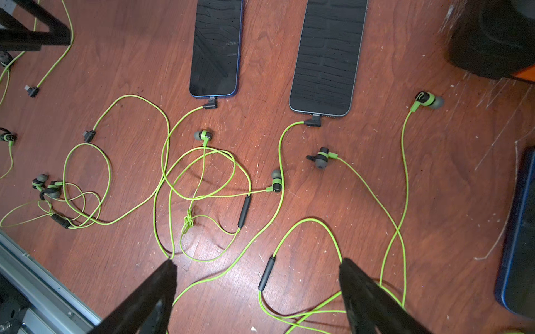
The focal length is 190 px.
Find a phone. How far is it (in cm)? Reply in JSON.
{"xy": [333, 23], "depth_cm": 22.7}
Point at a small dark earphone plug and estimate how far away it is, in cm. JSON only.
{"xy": [324, 154], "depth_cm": 20.6}
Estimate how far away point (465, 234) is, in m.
0.18
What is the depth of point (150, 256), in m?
0.25
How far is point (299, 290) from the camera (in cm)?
20.6
